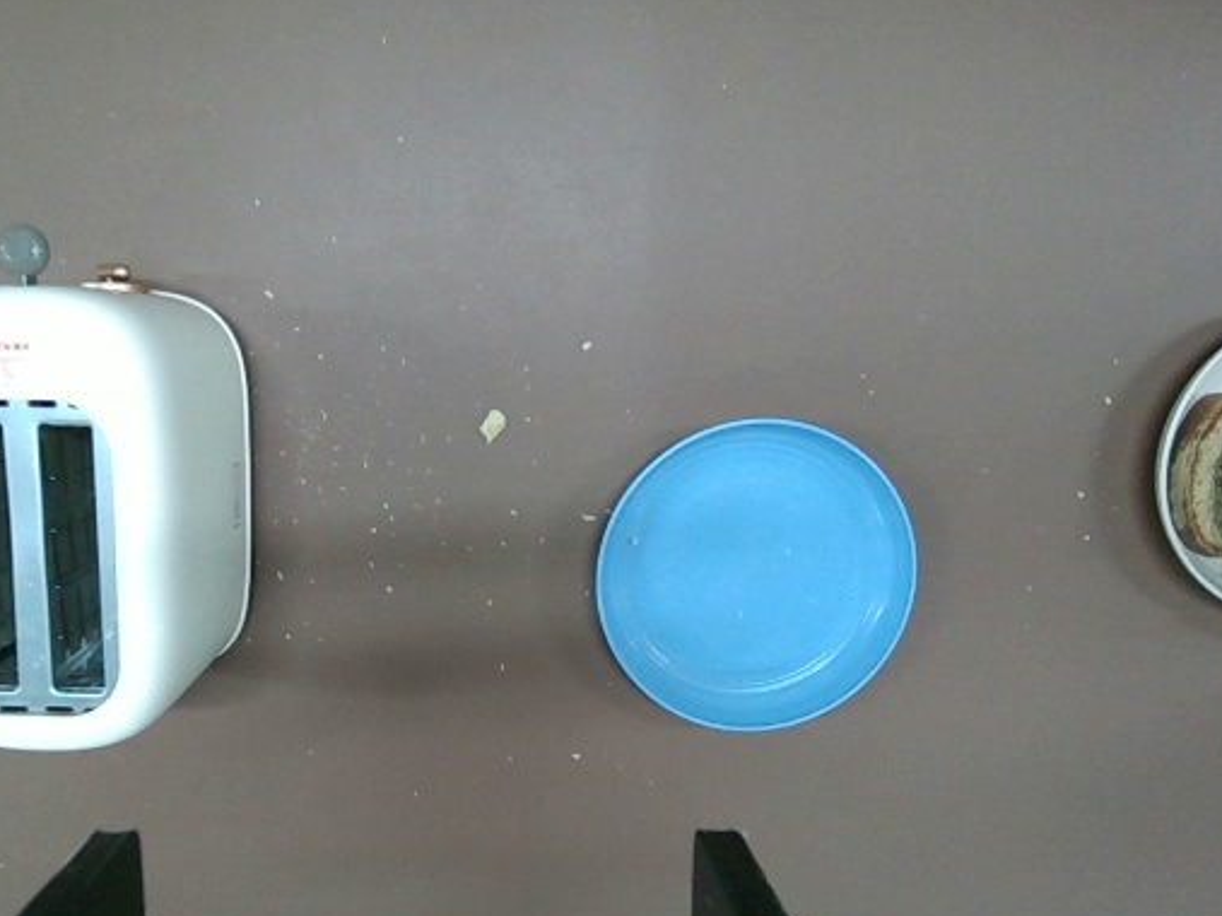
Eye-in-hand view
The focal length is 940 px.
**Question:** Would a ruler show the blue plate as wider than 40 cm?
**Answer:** No.

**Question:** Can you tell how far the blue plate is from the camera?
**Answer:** Approximately 58.7 cm.

